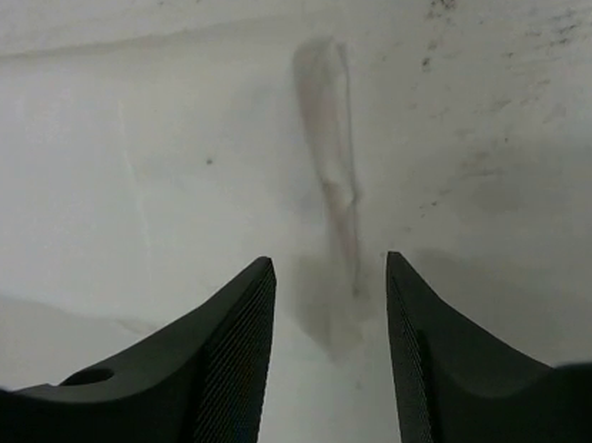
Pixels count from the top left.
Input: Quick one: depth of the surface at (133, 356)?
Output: Estimated at 0.088 m.
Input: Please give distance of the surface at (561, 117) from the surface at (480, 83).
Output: The distance is about 0.023 m.
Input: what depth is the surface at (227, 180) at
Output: About 0.204 m.
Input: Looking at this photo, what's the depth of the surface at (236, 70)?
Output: Looks like 0.192 m.
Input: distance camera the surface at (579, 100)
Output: Estimated at 0.131 m.
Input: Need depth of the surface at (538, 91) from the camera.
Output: Close to 0.136 m.
